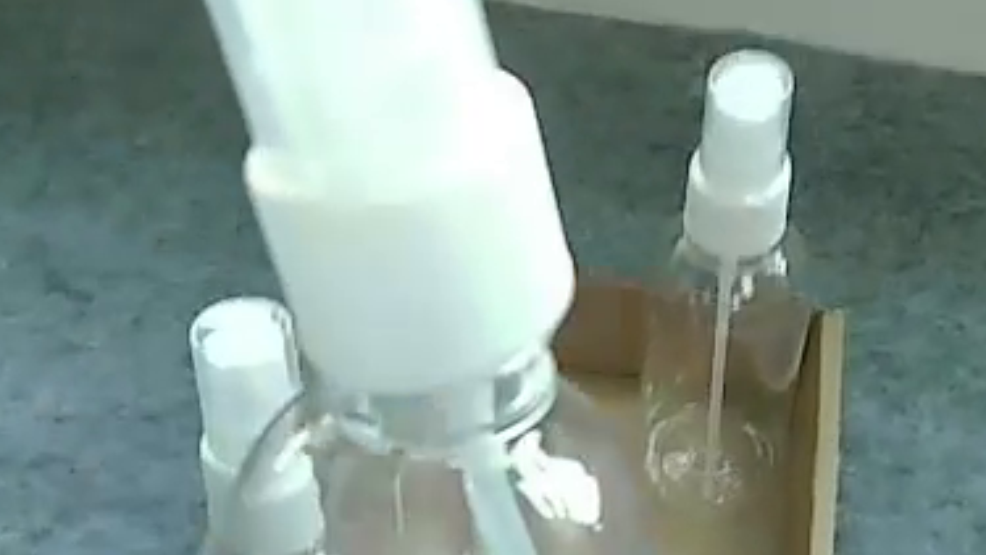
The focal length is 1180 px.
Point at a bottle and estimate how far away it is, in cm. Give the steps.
Position in the image: (729, 316)
Edges: (649, 302), (808, 323)
Apparent size = √((808 - 649)² + (323 - 302)²) = 160 px
Real size ≈ 4.0 cm
Distance from the camera = focal length × real size / apparent size = 1180 × 4.0 / 160 = 29.5 cm
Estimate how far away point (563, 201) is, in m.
0.424
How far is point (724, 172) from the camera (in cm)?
25.1
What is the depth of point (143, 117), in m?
0.469
